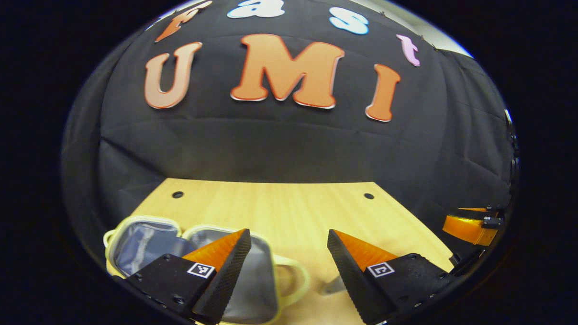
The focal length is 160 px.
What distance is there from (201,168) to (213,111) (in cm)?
29.4

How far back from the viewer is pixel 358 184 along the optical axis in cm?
77.3

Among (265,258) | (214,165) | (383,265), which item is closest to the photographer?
(383,265)

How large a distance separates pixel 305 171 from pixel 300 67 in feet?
1.637

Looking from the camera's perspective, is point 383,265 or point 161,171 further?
point 161,171

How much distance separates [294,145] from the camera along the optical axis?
2.029ft

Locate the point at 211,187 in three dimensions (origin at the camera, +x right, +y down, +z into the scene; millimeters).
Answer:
(-342, 124, 603)

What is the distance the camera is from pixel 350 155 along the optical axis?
26.35 inches

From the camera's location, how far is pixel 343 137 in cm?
61.3

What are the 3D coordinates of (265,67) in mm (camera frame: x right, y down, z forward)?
(-80, -372, 430)

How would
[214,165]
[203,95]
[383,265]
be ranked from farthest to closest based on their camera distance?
1. [214,165]
2. [203,95]
3. [383,265]

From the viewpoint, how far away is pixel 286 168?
67.2 centimetres

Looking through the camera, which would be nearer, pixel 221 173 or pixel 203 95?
pixel 203 95

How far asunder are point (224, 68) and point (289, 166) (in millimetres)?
525

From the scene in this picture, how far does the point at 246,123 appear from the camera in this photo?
1.760 feet

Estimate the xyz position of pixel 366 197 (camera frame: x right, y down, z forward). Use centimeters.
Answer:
(37.4, 18.8, 65.5)

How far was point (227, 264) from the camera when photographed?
0.250ft

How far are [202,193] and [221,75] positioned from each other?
0.527m

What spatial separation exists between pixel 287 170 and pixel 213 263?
606 mm

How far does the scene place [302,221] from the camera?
0.485 metres

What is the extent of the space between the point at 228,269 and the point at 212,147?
577 millimetres

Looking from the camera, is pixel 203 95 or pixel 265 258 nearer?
pixel 265 258

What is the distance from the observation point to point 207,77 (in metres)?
0.406
